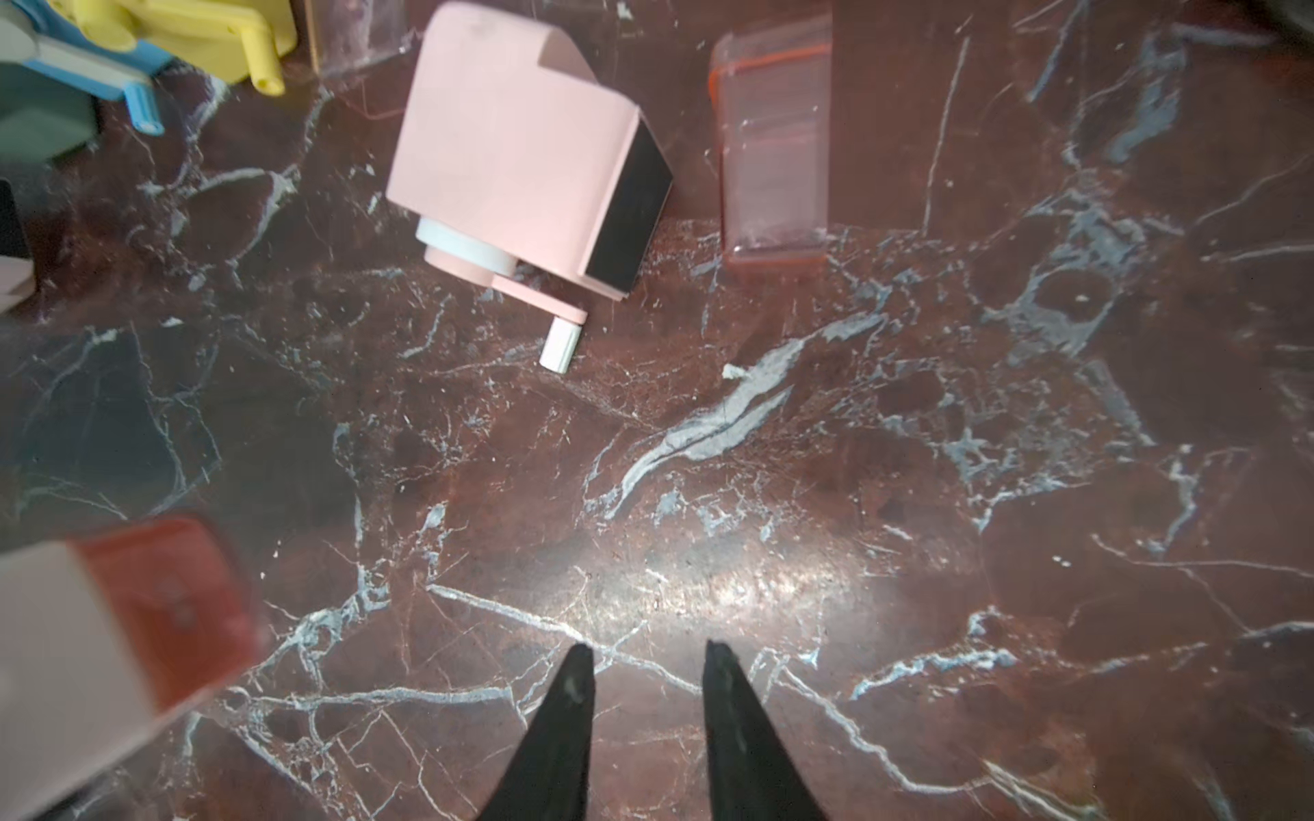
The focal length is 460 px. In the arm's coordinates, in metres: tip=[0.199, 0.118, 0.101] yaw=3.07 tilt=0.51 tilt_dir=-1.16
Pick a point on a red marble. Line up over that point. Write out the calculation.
Red marble: at (946, 468)
Going straight down, the gripper lands at: (706, 536)
Gap right in the picture ≈ 0.085 m
Gap up in the picture ≈ 0.028 m
Picture right, in the arm's axes = (cos(yaw), sin(yaw)) = (cos(3.07), sin(3.07)) = (-0.997, 0.072)
Picture up, in the arm's axes = (-sin(yaw), cos(yaw)) = (-0.072, -0.997)
Move = gap right · picture right + gap up · picture up = 0.085 · (-0.997, 0.072) + 0.028 · (-0.072, -0.997) = (-0.087, -0.022) m
Target = tip + move = (0.199, 0.118) + (-0.087, -0.022) = (0.112, 0.096) m
Length of the move = √((-0.087)² + (-0.022)²) = 0.090 m
Lined up before moving (within 0.02 m)? 0.090 ≥ 0.02, so no
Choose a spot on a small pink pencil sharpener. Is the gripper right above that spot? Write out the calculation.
Small pink pencil sharpener: at (531, 172)
Going straight down, the gripper lands at: (706, 536)
Gap right in the picture ≈ -0.045 m
Gap up in the picture ≈ 0.113 m
Picture right, in the arm's axes = (cos(yaw), sin(yaw)) = (cos(3.07), sin(3.07)) = (-0.997, 0.072)
Picture up, in the arm's axes = (-sin(yaw), cos(yaw)) = (-0.072, -0.997)
Move = gap right · picture right + gap up · picture up = -0.045 · (-0.997, 0.072) + 0.113 · (-0.072, -0.997) = (0.037, -0.116) m
Target = tip + move = (0.199, 0.118) + (0.037, -0.116) = (0.236, 0.002) m
Length of the move = √(0.037² + (-0.116)²) = 0.122 m
Lined up (within 0.02 m)? 0.122 ≥ 0.02, so no
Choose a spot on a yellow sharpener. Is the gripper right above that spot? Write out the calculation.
Yellow sharpener: at (235, 38)
Going straight down, the gripper lands at: (706, 536)
Gap right in the picture ≈ -0.187 m
Gap up in the picture ≈ 0.186 m
Picture right, in the arm's axes = (cos(yaw), sin(yaw)) = (cos(3.07), sin(3.07)) = (-0.997, 0.072)
Picture up, in the arm's axes = (-sin(yaw), cos(yaw)) = (-0.072, -0.997)
Move = gap right · picture right + gap up · picture up = -0.187 · (-0.997, 0.072) + 0.186 · (-0.072, -0.997) = (0.173, -0.199) m
Target = tip + move = (0.199, 0.118) + (0.173, -0.199) = (0.372, -0.081) m
Length of the move = √(0.173² + (-0.199)²) = 0.264 m
Lined up (within 0.02 m)? 0.264 ≥ 0.02, so no
